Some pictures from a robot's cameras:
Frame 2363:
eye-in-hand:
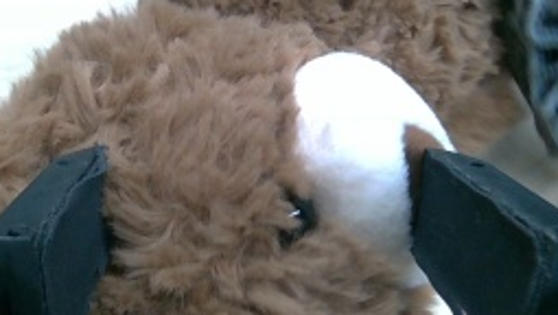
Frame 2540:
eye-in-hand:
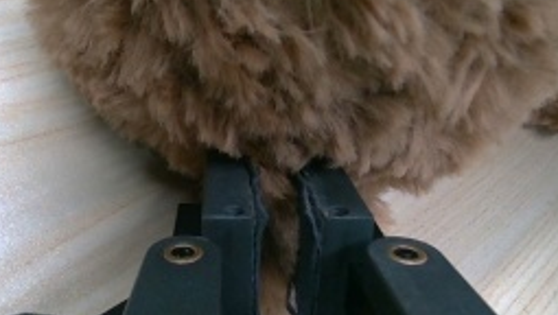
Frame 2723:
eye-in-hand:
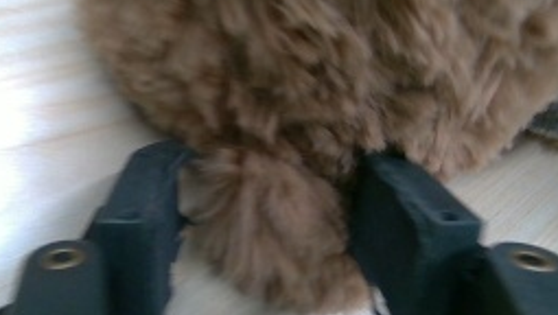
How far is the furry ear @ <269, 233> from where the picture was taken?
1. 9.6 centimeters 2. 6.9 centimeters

1

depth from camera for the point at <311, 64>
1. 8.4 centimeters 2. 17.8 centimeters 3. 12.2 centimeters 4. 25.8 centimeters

1

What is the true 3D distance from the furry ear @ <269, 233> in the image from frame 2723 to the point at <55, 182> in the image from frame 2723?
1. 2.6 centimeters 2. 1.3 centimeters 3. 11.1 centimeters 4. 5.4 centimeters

4

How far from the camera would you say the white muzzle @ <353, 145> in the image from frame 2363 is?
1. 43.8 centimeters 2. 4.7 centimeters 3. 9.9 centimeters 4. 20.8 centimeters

3

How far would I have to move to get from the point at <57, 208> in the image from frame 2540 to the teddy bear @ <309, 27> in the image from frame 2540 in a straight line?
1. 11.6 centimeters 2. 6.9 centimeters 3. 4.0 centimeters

2

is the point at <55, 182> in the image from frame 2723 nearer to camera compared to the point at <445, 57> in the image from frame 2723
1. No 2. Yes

1

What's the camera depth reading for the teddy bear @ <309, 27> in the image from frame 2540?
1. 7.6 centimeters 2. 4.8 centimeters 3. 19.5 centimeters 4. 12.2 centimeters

1

